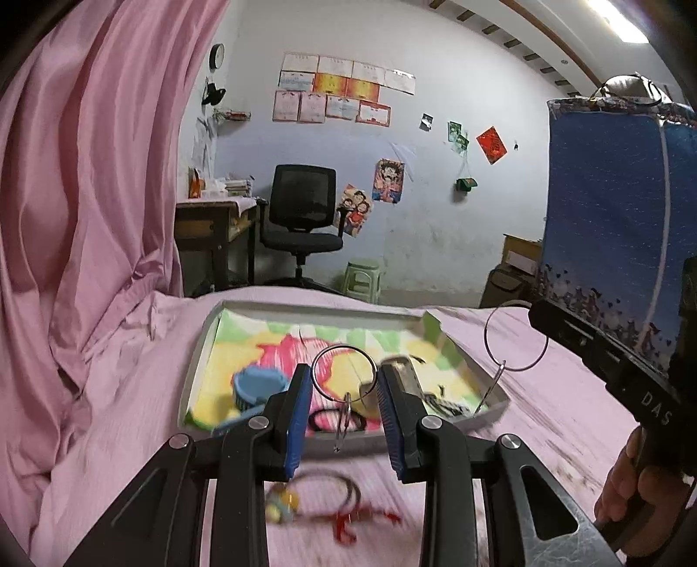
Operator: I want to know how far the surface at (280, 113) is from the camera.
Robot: 165.9 centimeters
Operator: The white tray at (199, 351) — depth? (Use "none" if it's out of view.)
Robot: 26.5 centimeters
